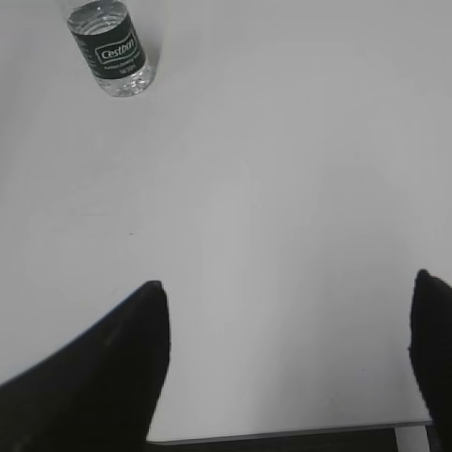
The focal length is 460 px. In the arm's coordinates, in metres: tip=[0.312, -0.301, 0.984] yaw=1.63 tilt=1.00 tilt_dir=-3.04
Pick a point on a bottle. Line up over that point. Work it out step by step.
Bottle: pixel (100, 24)
Going straight down, the gripper lands at: (309, 425)
Gap right in the picture ≈ -0.182 m
Gap up in the picture ≈ 0.343 m
Picture right, in the arm's axes = (cos(yaw), sin(yaw)) = (cos(1.63), sin(1.63)) = (-0.059, 0.998)
Picture up, in the arm's axes = (-sin(yaw), cos(yaw)) = (-0.998, -0.059)
Move = gap right · picture right + gap up · picture up = -0.182 · (-0.059, 0.998) + 0.343 · (-0.998, -0.059) = (-0.332, -0.202) m
New position = tip + move = (0.312, -0.301) + (-0.332, -0.202) = (-0.020, -0.503) m
Length of the move = √((-0.332)² + (-0.202)²) = 0.389 m
Lined up before moving (within 0.02 m)? 0.389 ≥ 0.02, so no
